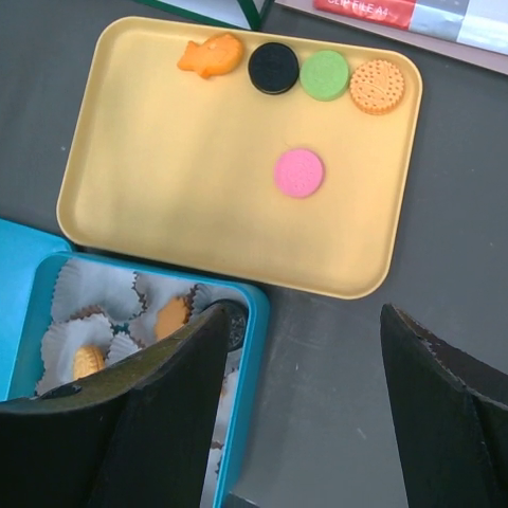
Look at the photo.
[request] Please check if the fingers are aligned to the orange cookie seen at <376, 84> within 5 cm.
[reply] no
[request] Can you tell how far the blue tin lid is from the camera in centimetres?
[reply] approximately 39.5 cm
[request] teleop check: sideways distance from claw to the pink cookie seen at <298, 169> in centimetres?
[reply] left: 0.9 cm
